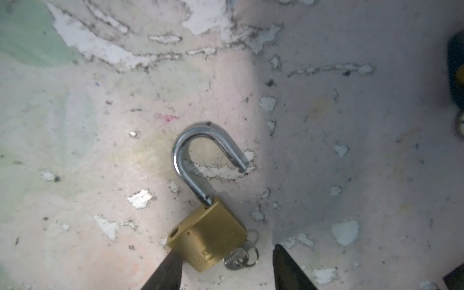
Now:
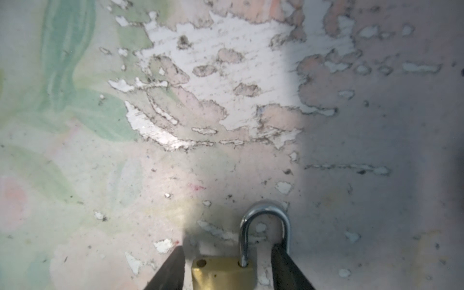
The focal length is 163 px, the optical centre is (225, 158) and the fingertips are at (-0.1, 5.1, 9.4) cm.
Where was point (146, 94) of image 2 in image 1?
out of view
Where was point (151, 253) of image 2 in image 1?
[126, 211]
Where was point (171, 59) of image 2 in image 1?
out of view
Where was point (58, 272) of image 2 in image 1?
[12, 259]
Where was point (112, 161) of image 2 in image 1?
[48, 97]
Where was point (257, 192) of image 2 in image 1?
[240, 114]
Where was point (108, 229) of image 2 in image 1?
[64, 191]
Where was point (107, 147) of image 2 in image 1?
[36, 77]
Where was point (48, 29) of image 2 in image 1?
out of view
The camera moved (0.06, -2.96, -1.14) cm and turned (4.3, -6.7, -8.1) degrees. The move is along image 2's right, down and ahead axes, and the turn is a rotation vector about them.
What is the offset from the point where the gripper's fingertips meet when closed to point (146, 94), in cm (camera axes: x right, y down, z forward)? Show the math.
Match in image 1: out of view, so can't triangulate
Depth by eye: about 8.1 cm
Right of the camera: about -3.9 cm
Down from the camera: about -2.9 cm
Offset = (right, down, depth) - fingertips = (-3.9, -2.9, 8.1) - (-0.1, 5.1, 9.4) = (-3.8, -8.0, -1.3) cm
Between the fingers? no
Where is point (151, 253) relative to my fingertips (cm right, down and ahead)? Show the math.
Match in image 1: (126, 211)
Lens distortion: small, but non-square pixels can throw off triangulation
Depth by eye: about 10.1 cm
Right of the camera: about -4.6 cm
Down from the camera: about 5.5 cm
Offset = (right, down, depth) - fingertips = (-4.6, 5.5, 10.1) - (-0.1, 5.1, 9.4) = (-4.5, 0.4, 0.7) cm
Between the fingers? maybe
